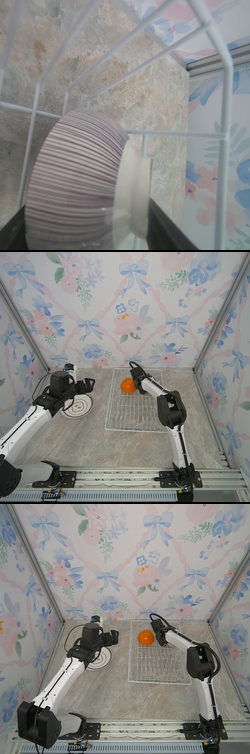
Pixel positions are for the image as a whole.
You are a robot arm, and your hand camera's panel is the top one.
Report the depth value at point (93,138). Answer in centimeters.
7.4 cm
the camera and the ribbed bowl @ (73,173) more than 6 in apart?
no
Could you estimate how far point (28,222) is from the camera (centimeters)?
5.5 cm
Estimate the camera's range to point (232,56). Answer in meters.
0.401 m
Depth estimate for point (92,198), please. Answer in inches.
2.5 in
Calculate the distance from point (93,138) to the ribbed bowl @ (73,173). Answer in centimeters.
1.9 cm
